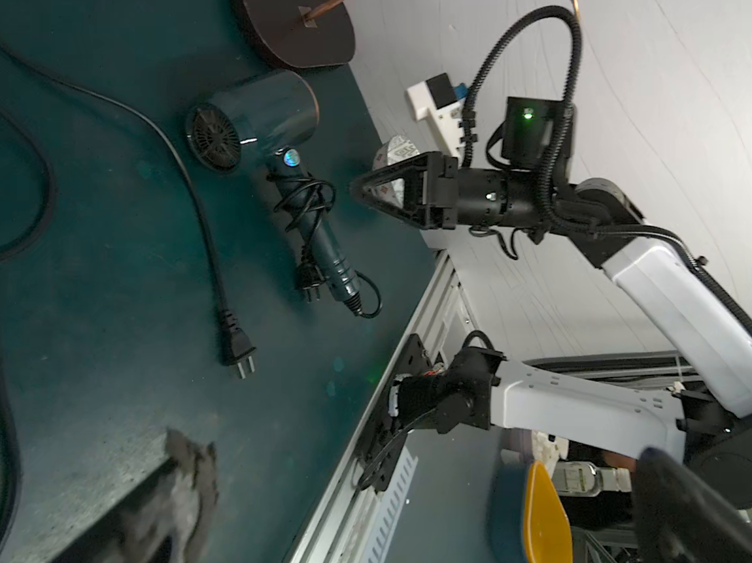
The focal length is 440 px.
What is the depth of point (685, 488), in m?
0.080
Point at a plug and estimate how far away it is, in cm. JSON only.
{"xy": [233, 341], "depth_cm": 38.4}
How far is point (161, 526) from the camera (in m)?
0.077
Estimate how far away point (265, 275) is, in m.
0.445
